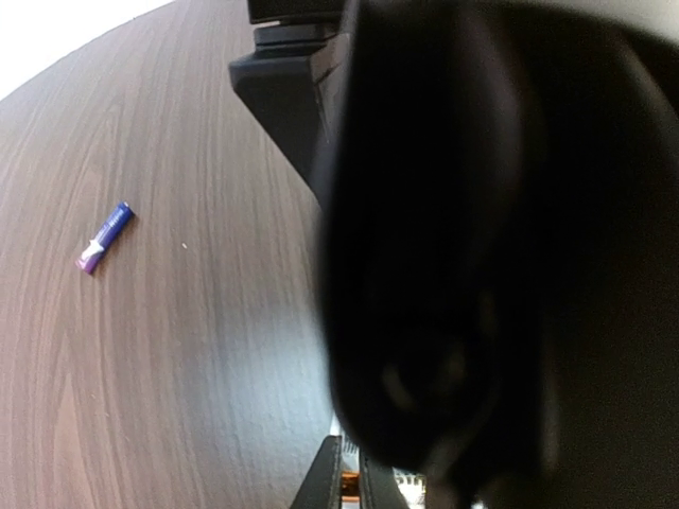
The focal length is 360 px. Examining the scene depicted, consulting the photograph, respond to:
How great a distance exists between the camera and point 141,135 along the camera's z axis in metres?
0.21

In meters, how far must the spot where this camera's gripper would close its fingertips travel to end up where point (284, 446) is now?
0.04

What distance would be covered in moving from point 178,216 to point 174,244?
1.7 centimetres

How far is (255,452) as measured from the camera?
11.6 centimetres

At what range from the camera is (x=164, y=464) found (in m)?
0.12

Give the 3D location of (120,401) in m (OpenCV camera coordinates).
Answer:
(-0.101, 0.060, 0.128)

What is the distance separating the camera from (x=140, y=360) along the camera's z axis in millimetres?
136

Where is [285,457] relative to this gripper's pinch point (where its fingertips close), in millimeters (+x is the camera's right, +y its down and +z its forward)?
(-24, 16, 22)

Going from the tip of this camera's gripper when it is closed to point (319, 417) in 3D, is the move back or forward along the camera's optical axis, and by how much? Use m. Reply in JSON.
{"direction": "forward", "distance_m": 0.027}

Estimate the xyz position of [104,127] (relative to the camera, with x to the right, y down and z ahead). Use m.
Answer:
(-0.191, -0.107, 0.220)

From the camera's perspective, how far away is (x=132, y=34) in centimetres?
31.1

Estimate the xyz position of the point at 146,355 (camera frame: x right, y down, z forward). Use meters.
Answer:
(-0.088, 0.040, 0.136)

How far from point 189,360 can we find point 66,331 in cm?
8.3

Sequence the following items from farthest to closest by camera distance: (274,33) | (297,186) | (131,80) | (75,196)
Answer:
(131,80) → (75,196) → (297,186) → (274,33)

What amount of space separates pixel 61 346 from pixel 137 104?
18.9 centimetres

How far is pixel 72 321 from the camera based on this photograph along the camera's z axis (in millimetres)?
147

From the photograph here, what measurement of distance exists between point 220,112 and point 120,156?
0.08 metres

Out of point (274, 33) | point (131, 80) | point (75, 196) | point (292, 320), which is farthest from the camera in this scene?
point (131, 80)

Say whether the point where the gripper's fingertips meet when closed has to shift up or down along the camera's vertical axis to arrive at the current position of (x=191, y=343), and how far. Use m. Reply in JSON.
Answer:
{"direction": "up", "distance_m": 0.020}

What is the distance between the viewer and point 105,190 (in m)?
0.19

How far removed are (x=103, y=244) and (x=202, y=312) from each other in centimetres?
7.6

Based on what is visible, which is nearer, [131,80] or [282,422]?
[282,422]

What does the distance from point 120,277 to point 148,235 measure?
2.6cm

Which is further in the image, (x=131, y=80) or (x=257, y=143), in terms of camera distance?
(x=131, y=80)

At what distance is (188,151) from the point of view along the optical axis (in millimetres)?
190

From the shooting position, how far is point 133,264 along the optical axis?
6.24 inches

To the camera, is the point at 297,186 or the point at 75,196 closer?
the point at 297,186
